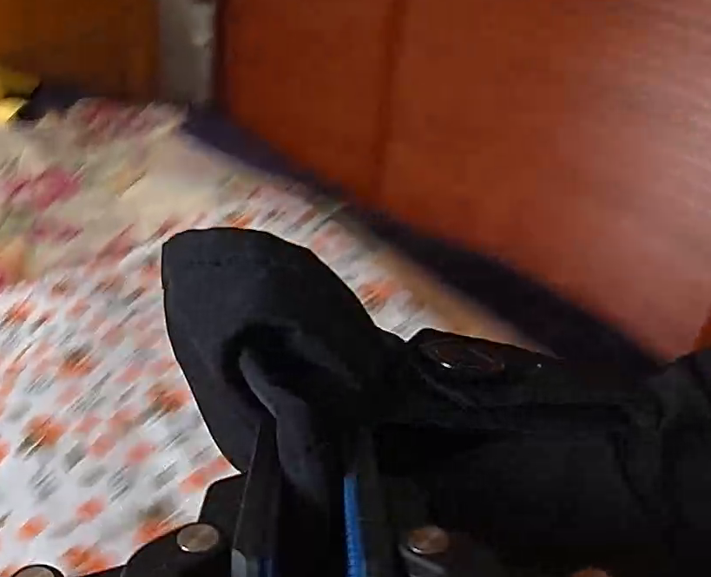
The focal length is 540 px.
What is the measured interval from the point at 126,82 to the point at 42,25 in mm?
346

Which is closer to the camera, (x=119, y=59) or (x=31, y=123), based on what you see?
(x=31, y=123)

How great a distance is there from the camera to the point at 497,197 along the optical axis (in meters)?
0.789

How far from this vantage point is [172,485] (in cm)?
43.0

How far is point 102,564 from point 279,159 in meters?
0.966

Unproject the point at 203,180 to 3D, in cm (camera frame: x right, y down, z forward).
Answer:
(-25.6, -18.5, 87.2)

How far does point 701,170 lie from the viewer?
1.726ft

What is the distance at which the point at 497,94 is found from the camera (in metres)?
0.735

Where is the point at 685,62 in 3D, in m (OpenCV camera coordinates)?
(0.389, -0.263, 0.498)

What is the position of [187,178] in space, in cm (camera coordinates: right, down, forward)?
(-29.5, -19.7, 90.2)

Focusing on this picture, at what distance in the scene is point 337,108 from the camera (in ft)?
3.427

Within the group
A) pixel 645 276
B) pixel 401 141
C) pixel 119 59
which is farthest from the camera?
pixel 119 59

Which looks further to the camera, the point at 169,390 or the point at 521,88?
the point at 521,88

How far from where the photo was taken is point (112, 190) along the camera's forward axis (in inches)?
36.45

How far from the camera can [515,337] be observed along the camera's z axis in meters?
0.597

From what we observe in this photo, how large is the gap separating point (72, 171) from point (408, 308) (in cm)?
80.7

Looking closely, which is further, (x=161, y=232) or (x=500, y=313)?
(x=161, y=232)

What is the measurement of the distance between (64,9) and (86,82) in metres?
0.256

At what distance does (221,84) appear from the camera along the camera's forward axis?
1421mm

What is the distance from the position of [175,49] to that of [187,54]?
0.049 meters

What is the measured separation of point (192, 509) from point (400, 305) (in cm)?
33.4

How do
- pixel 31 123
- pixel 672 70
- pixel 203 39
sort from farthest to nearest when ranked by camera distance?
pixel 203 39 > pixel 31 123 > pixel 672 70

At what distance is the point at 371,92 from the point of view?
3.118 feet
